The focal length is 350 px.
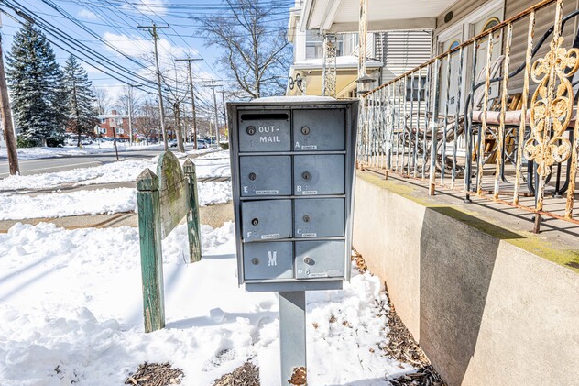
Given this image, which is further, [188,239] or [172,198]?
[188,239]

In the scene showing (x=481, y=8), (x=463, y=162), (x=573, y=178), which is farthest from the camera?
(x=481, y=8)

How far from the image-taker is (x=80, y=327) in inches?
86.1

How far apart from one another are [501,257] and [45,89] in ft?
129

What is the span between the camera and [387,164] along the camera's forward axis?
3.47m

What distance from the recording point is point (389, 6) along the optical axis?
6705mm

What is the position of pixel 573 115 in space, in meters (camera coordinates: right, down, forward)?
(1.54, -0.42, 1.88)

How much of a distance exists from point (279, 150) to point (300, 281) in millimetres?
547

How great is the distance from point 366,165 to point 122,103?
7528 centimetres

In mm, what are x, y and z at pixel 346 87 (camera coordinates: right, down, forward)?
(2396, -4405, 14493)

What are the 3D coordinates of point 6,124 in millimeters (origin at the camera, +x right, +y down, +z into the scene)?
(-9043, -2202, 11139)

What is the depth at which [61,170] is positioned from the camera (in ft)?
49.2

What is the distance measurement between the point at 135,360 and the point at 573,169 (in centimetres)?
233

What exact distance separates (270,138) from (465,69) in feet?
20.8

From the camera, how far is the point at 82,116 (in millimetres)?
39834

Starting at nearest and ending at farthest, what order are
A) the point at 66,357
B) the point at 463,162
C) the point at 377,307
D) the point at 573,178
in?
the point at 573,178 < the point at 66,357 < the point at 377,307 < the point at 463,162

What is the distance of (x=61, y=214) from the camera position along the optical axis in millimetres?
5293

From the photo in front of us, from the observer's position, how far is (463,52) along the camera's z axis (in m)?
2.01

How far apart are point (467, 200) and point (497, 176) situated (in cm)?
41

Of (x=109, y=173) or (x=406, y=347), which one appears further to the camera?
(x=109, y=173)

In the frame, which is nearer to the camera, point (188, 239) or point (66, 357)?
point (66, 357)

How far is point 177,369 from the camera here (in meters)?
1.96

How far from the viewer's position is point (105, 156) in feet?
84.3
